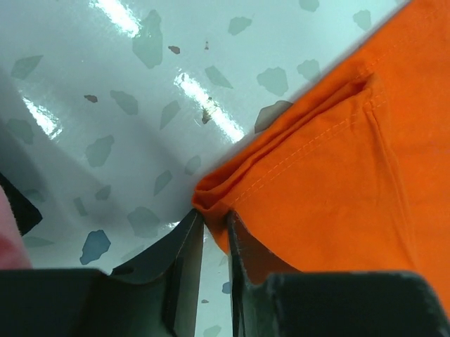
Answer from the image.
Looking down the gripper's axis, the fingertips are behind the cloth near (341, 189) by 0.024 m.
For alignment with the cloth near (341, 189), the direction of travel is right.
